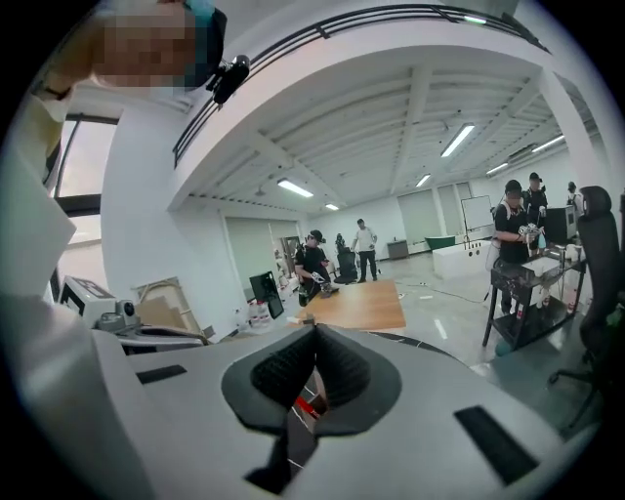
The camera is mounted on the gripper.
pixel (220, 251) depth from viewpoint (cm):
292.1
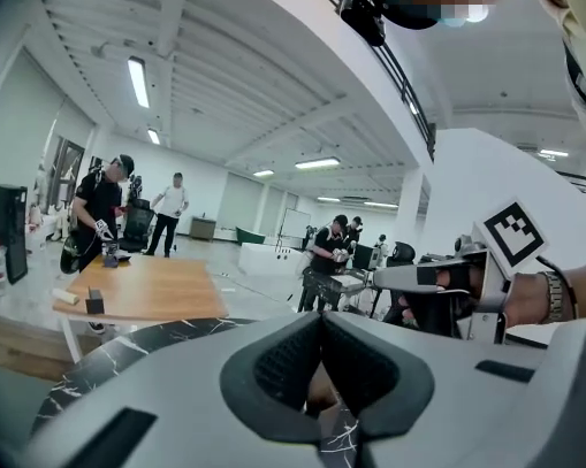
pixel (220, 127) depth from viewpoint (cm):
302.0
